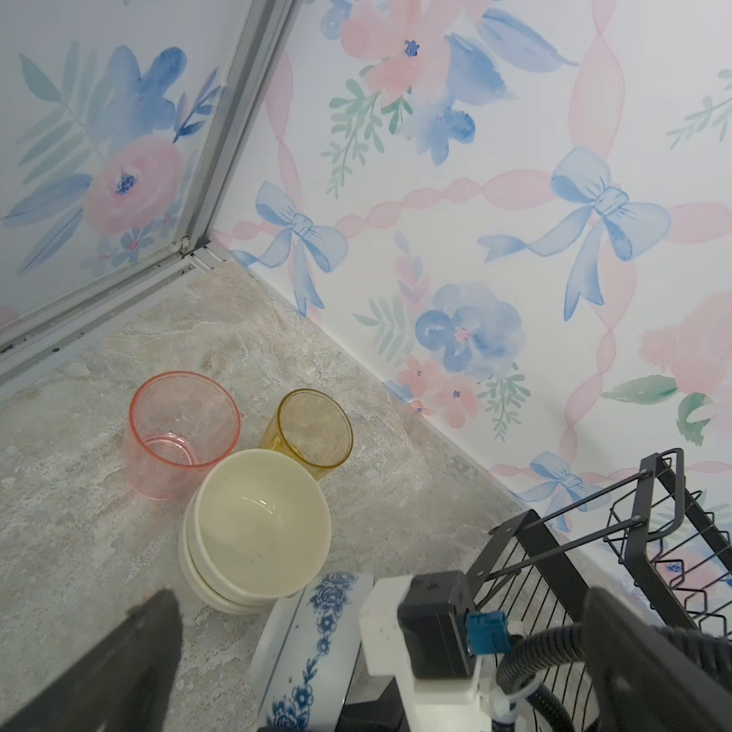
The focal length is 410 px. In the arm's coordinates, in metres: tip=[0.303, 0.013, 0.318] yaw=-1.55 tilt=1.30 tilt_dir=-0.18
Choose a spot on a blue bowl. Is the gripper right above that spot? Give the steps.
Blue bowl: pixel (313, 626)
Where the gripper would land: below the image
Error right in the image ≈ 0.063 m
Error up in the image ≈ 0.040 m
Image right, in the arm's axes = (cos(yaw), sin(yaw)) = (cos(-1.55), sin(-1.55)) = (0.021, -1.000)
Image up, in the arm's axes = (-sin(yaw), cos(yaw)) = (1.000, 0.021)
Move = error right · image right + error up · image up = 0.063 · (0.021, -1.000) + 0.040 · (1.000, 0.021) = (0.041, -0.062) m
Target = tip + move = (0.303, 0.013) + (0.041, -0.062) = (0.344, -0.049) m
Length of the move = √(0.041² + (-0.062)²) = 0.074 m
Lined up (within 0.02 m)? 0.074 ≥ 0.02, so no
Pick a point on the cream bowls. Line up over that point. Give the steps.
Cream bowls: pixel (258, 526)
Where the gripper would land: below the image
Error right in the image ≈ 0.056 m
Error up in the image ≈ 0.140 m
Image right, in the arm's axes = (cos(yaw), sin(yaw)) = (cos(-1.55), sin(-1.55)) = (0.021, -1.000)
Image up, in the arm's axes = (-sin(yaw), cos(yaw)) = (1.000, 0.021)
Move = error right · image right + error up · image up = 0.056 · (0.021, -1.000) + 0.140 · (1.000, 0.021) = (0.141, -0.053) m
Target = tip + move = (0.303, 0.013) + (0.141, -0.053) = (0.444, -0.040) m
Length of the move = √(0.141² + (-0.053)²) = 0.151 m
Already lined up (within 0.02 m)? 0.151 ≥ 0.02, so no
